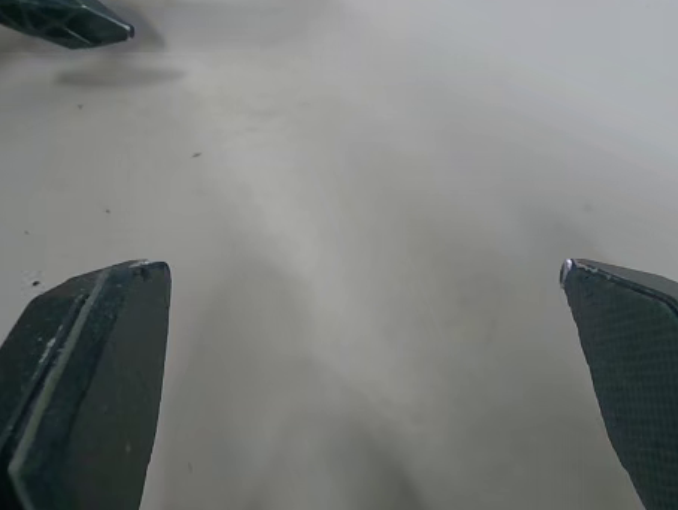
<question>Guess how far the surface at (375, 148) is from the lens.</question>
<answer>0.172 m.</answer>
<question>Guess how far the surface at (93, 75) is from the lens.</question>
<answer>0.233 m.</answer>
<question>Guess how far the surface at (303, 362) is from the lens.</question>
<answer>0.123 m.</answer>
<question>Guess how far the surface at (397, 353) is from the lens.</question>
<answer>0.121 m.</answer>
